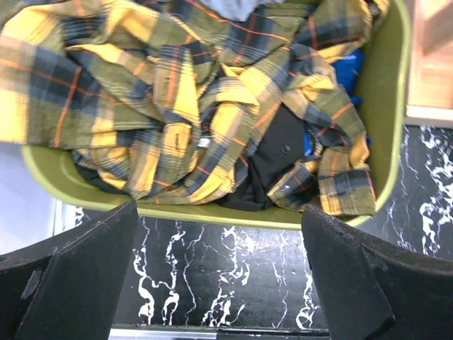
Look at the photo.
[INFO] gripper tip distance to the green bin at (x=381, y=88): 266 mm
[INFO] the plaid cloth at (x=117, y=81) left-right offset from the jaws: 108 mm to the left
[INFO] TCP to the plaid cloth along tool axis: 173 mm
